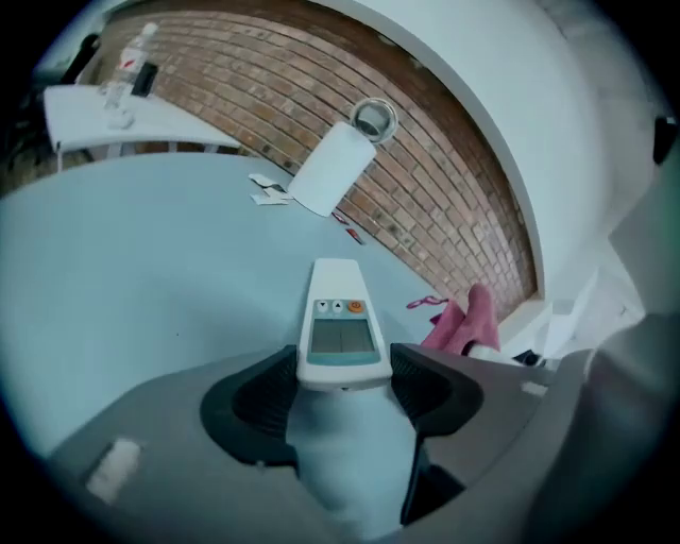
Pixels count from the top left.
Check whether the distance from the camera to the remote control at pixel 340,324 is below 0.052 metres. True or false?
False.

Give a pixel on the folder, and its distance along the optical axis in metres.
The camera can't see the folder from here.

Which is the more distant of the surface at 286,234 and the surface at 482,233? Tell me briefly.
I'd go with the surface at 482,233.

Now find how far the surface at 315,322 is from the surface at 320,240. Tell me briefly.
Estimated: 0.208 metres.

